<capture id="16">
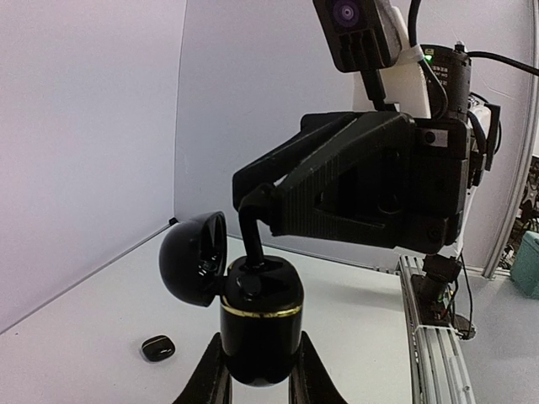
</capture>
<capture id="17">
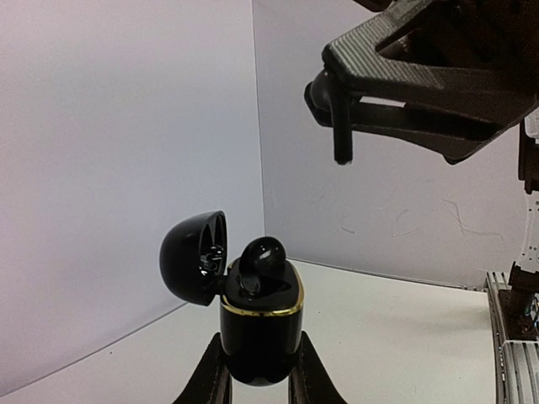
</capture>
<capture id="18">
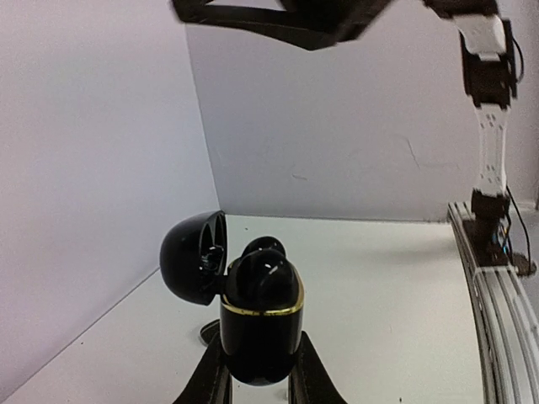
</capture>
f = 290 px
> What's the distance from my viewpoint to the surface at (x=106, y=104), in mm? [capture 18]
561 mm
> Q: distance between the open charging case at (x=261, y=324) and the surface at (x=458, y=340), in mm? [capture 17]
599 mm
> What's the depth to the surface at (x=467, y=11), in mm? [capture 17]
74 mm
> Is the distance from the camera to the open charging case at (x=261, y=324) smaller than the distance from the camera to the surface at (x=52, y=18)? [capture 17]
Yes
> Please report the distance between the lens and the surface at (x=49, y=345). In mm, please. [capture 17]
406 mm
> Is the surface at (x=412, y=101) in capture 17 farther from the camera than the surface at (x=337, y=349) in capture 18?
No
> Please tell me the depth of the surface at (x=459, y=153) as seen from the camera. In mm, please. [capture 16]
120 mm
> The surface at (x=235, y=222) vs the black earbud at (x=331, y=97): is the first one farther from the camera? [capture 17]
Yes
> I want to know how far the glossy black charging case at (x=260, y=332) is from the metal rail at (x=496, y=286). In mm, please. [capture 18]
565 mm
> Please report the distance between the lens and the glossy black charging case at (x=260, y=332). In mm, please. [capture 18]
63 mm
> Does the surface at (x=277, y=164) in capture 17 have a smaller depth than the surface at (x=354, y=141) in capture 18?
No
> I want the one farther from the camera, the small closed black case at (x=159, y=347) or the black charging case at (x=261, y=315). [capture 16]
The small closed black case
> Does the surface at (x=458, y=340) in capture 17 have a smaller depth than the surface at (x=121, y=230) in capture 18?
Yes
